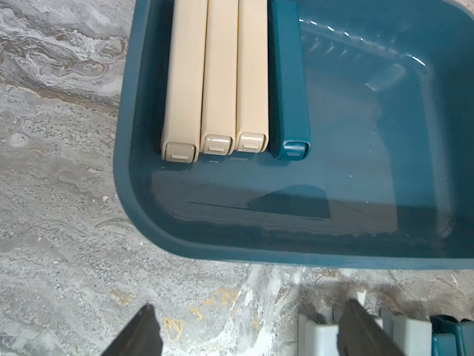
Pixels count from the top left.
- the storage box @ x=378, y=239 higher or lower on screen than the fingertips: Higher
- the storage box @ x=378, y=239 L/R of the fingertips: Right
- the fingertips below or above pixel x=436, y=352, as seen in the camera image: Above
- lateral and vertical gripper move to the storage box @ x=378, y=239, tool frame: 4.7 in right, 4.1 in down
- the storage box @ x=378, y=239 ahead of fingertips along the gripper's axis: 5.6 in
